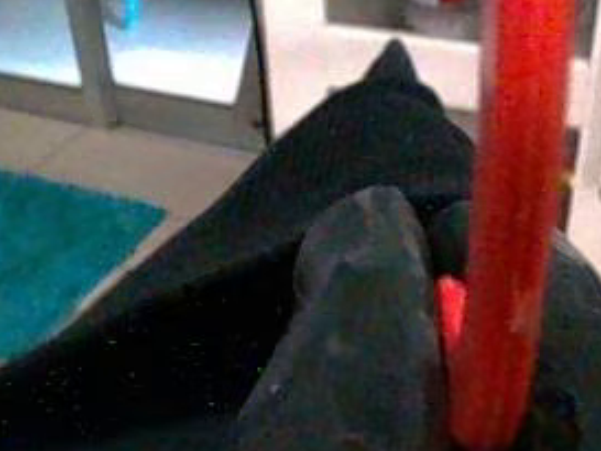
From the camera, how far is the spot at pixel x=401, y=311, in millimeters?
About 67 millimeters
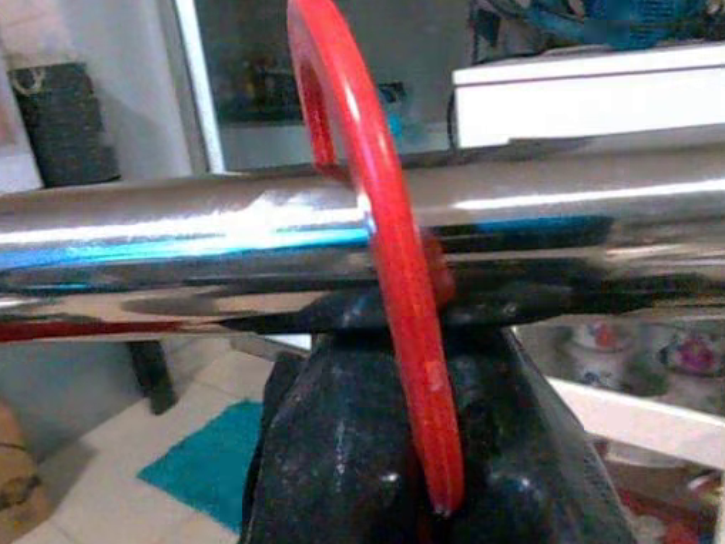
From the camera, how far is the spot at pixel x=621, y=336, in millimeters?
About 809 millimeters
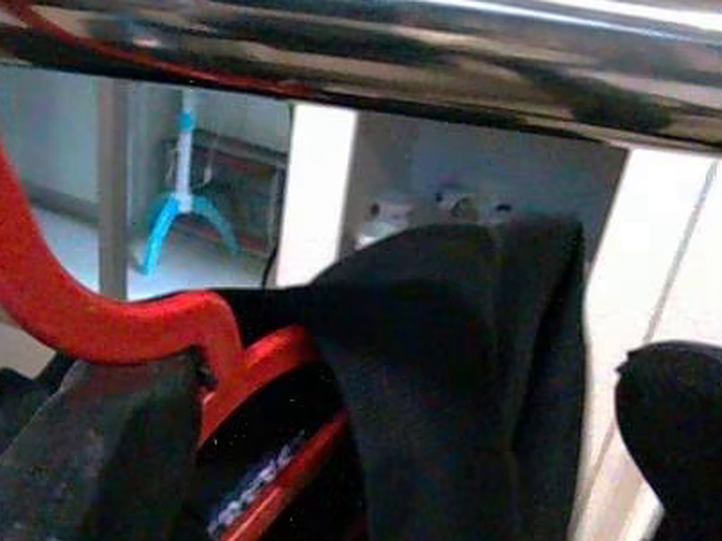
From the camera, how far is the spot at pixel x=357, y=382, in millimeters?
About 138 millimeters
